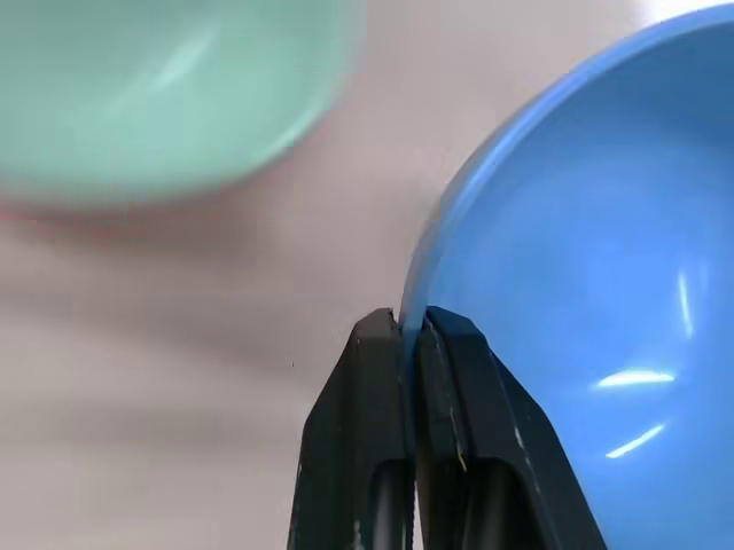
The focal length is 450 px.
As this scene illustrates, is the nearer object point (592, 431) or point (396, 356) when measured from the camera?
point (396, 356)

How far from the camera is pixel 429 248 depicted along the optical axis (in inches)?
3.17

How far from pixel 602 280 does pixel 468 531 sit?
0.292ft

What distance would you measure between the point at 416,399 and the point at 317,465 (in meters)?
0.020

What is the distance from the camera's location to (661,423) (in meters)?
0.137

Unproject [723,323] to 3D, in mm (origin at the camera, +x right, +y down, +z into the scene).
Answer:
(106, 14, 131)

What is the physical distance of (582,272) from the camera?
124mm

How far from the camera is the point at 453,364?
0.072 meters

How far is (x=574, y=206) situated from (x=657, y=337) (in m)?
0.053

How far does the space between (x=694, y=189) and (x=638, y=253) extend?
0.022 meters

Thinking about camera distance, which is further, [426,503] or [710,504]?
[710,504]

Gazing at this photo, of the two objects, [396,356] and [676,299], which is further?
[676,299]

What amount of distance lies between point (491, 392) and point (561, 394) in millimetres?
78

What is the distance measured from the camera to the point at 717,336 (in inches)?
5.19

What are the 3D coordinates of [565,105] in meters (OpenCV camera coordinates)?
(0.039, -0.032, 0.085)

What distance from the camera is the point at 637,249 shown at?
12.5 centimetres

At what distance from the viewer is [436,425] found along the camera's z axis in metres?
0.064

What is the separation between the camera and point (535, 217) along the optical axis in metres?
0.116

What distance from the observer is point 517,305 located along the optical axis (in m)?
0.122

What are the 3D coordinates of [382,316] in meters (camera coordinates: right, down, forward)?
(0.004, 0.008, 0.083)
